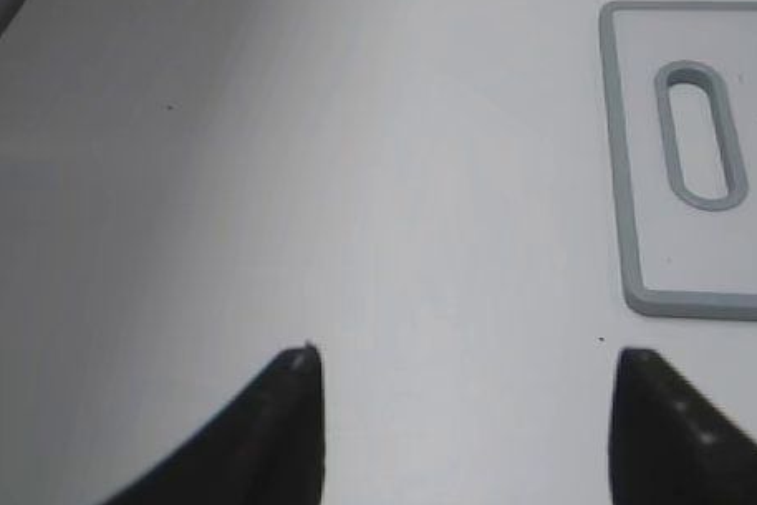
How should I move, left or right, to get my gripper in line with the grey-rimmed board @ (646, 151)?
Options: right | left
right
How far ahead, along the approach direction, is the grey-rimmed board @ (646, 151) from the gripper fingers?
Options: 59.8 centimeters | 32.4 centimeters
32.4 centimeters
